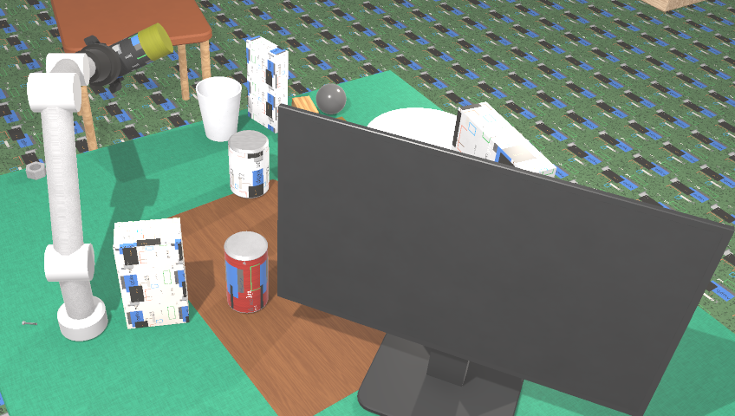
Operator: I'm trying to tell which is farther from the camera, the monitor at (483, 271) or the spot at pixel (61, 338). Answer in a sentence.
Robot: Of the monitor at (483, 271) and the spot at pixel (61, 338), the one with the larger depth is the spot at pixel (61, 338).
Operator: What's the camera's distance to the can at (246, 271)? In centimetres, please. Answer in a sentence.
Robot: From the lens, the can at (246, 271) is about 115.7 centimetres away.
Operator: Which of the two, the box at (152, 272) or the spot at pixel (307, 102), is further from the camera? Answer in a sentence.
Robot: Between the box at (152, 272) and the spot at pixel (307, 102), the object deeper in the scene is the spot at pixel (307, 102).
Operator: How far off is the spot at pixel (328, 99) from whoever took this picture? In centimetres, please. Use a full sentence.
Robot: The distance from the camera to the spot at pixel (328, 99) comes out to 165.0 centimetres.
Operator: Let me know the depth of the spot at pixel (505, 335). In centimetres, please. Answer in a sentence.
Robot: The distance from the camera to the spot at pixel (505, 335) is 101.9 centimetres.
Operator: What's the range from the camera to the spot at pixel (55, 206)? In centimetres, please. Answer in a sentence.
Robot: The range from the camera to the spot at pixel (55, 206) is 105.2 centimetres.
Operator: How far from the camera would you say the spot at pixel (658, 198) is? In centimetres, please. Tell me briefly.
Robot: The spot at pixel (658, 198) sits 264.6 centimetres from the camera.
